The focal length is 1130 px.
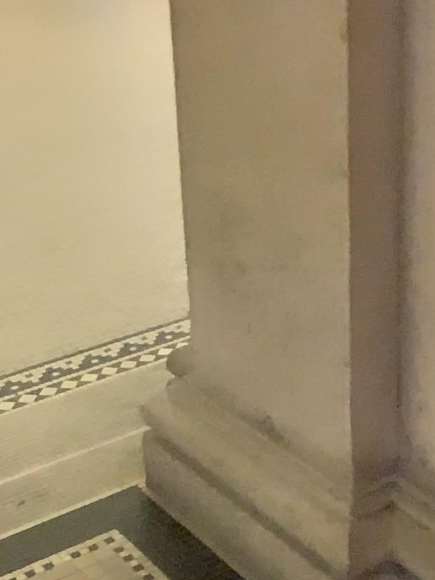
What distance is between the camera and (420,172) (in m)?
1.83

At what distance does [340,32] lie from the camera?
1.76m

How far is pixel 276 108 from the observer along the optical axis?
6.36 feet

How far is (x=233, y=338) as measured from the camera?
7.46 feet

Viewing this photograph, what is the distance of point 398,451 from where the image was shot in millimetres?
2062

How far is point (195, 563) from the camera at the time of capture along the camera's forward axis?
7.61 ft

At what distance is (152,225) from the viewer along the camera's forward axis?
421cm

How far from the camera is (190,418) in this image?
2.40m

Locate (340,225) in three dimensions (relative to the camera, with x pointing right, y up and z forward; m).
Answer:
(0.20, 0.11, 1.88)

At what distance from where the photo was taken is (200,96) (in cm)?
212
